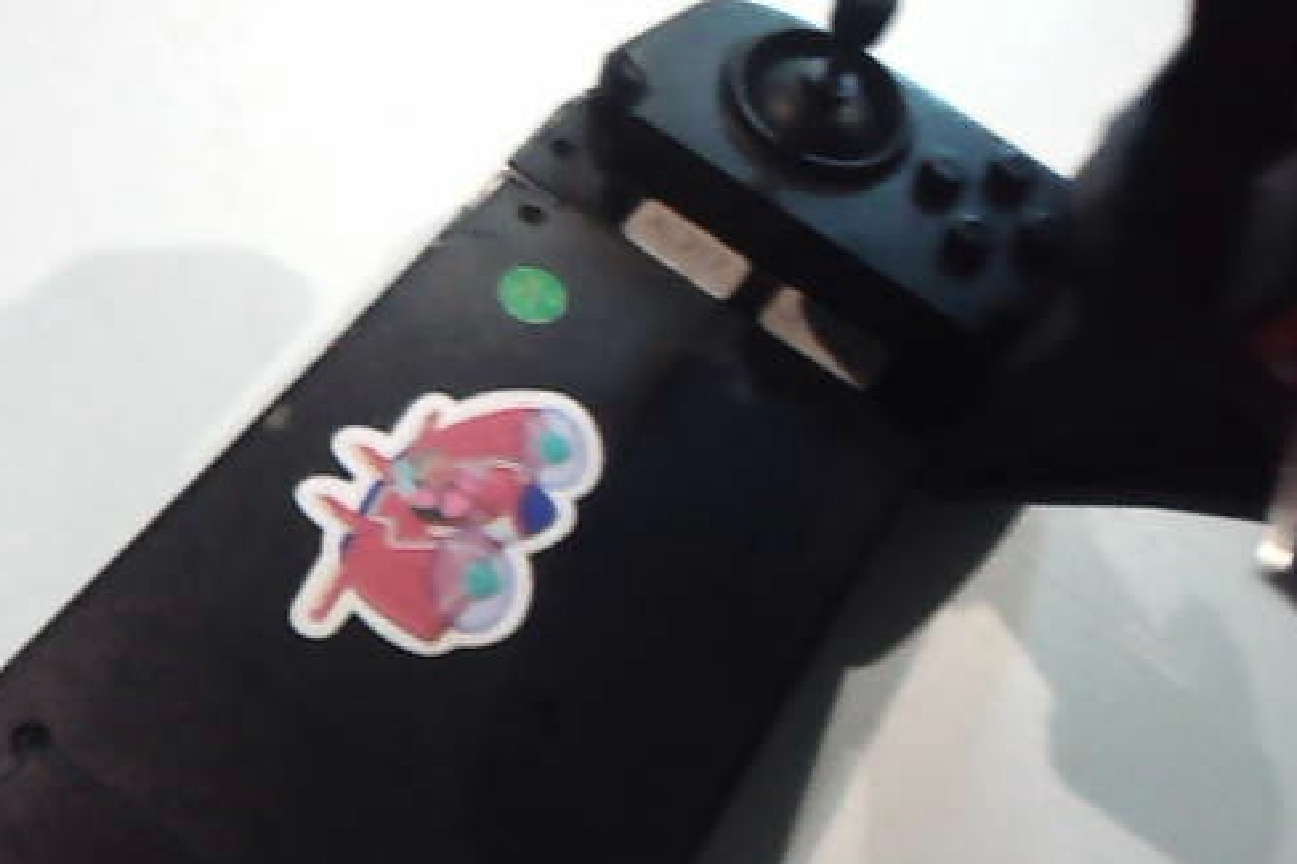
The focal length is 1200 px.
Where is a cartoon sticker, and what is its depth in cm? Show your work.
Position in the image: (439, 514)
Edges: (312, 523), (575, 523)
Size in the image = 575 - 312 = 263 px
Real size ≈ 3.5 cm
Distance = focal length * real size / size in the image = 1200 * 3.5 / 263 = 16.0 cm
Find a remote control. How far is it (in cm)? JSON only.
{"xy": [445, 607], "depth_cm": 15.4}
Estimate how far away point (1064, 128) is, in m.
0.27
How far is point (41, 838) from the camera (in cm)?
12.7
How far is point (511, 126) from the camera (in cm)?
23.2
